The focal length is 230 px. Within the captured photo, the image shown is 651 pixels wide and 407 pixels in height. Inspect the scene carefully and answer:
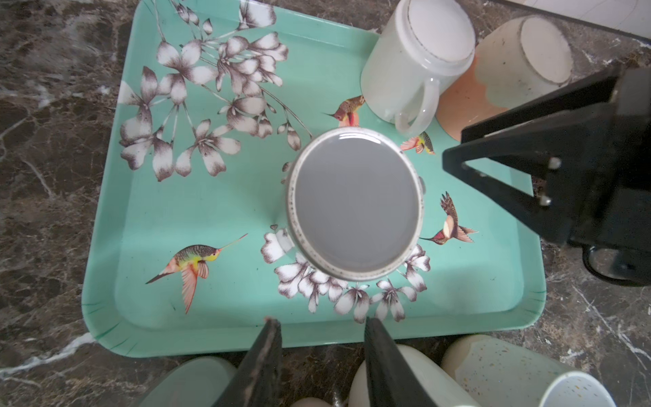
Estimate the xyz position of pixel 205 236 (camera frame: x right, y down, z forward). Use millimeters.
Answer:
(-103, 27, 201)

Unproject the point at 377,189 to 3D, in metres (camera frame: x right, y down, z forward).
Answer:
(0.029, -0.007, 0.122)

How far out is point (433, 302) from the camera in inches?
9.59

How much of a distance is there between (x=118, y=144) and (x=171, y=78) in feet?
0.250

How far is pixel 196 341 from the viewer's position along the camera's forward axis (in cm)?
18.0

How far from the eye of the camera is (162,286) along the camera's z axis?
18.8 centimetres

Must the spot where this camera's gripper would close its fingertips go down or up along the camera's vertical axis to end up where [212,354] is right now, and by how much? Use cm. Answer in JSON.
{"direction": "down", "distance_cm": 6.5}

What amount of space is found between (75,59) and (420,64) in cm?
30.3

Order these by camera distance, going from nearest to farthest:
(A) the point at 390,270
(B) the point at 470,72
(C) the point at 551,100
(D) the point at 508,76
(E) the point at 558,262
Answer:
1. (A) the point at 390,270
2. (C) the point at 551,100
3. (D) the point at 508,76
4. (B) the point at 470,72
5. (E) the point at 558,262

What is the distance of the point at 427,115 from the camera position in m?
0.206

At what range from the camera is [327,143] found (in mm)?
119

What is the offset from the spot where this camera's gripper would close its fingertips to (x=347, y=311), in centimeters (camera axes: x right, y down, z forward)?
(2.5, 4.6, 12.7)

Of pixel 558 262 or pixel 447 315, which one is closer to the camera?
pixel 447 315

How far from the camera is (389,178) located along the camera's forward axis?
4.89 inches

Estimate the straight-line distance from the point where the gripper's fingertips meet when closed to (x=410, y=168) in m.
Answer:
0.092

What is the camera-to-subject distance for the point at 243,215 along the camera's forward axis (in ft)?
0.692

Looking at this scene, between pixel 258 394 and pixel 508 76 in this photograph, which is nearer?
pixel 258 394

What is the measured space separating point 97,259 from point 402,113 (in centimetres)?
29.2

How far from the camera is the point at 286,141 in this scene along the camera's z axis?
0.760 ft

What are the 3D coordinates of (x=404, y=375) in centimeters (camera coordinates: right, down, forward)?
(2.3, 4.5, 6.4)

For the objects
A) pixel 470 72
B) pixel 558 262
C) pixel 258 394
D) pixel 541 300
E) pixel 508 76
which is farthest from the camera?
pixel 558 262

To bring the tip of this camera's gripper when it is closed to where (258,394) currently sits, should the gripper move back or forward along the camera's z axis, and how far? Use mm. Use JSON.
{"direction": "back", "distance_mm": 29}

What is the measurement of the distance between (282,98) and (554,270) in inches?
15.58

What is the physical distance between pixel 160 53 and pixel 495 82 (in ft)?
1.046

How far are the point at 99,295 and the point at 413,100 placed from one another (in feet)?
0.998

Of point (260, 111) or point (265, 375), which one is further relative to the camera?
point (260, 111)

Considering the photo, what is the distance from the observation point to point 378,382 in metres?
0.073
